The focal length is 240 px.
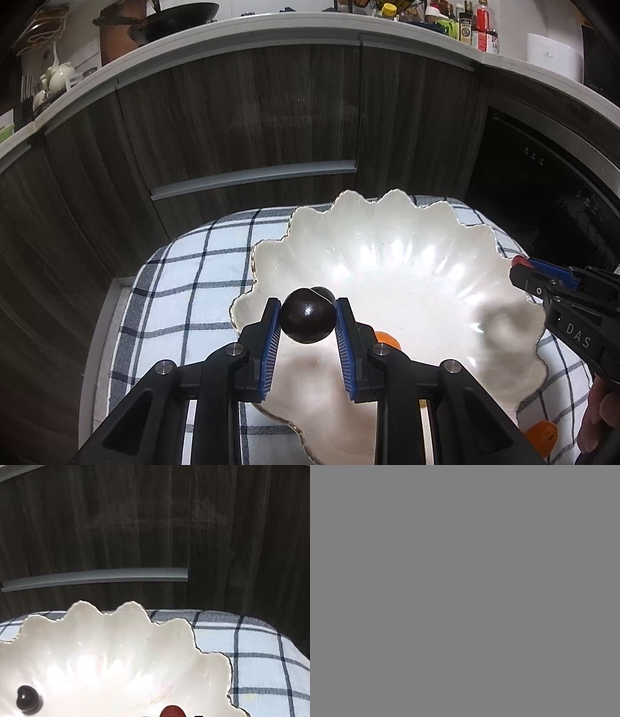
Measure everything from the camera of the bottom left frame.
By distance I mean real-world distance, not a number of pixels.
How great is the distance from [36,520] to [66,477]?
0.14m

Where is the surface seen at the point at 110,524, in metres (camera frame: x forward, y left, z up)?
(0.573, 0.109, 0.167)

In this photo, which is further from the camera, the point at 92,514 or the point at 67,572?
the point at 67,572

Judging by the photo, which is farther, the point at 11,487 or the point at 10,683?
the point at 11,487

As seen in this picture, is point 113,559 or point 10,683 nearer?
point 10,683

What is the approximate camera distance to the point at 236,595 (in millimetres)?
634

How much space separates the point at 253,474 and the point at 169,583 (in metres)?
0.35

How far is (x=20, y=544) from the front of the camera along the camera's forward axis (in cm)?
60.8

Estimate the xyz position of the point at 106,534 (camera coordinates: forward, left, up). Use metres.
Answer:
(0.586, 0.118, 0.144)

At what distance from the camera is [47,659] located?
25.7 centimetres

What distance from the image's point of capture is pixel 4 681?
0.22 meters

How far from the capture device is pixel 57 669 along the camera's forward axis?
0.26 meters

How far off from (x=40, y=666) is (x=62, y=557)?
1.409 ft

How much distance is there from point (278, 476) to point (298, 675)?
44.8cm

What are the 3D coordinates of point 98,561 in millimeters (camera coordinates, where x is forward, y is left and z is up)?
(625, 146, 82)

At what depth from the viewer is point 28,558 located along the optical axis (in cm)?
62.9

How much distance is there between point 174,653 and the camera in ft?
0.76

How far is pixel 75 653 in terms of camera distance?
265mm

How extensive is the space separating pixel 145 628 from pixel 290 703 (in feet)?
0.58

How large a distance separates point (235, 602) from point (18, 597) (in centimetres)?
65.9

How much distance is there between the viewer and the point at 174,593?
649 mm
